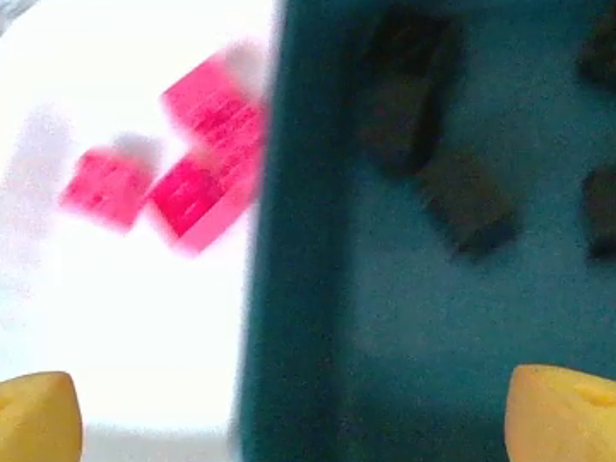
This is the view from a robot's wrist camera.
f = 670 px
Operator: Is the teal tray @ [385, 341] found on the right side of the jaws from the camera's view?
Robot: Yes.
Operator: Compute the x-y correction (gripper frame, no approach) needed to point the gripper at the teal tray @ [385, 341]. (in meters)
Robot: right: 0.038 / down: 0.102
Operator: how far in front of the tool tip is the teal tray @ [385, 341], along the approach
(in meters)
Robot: 0.130
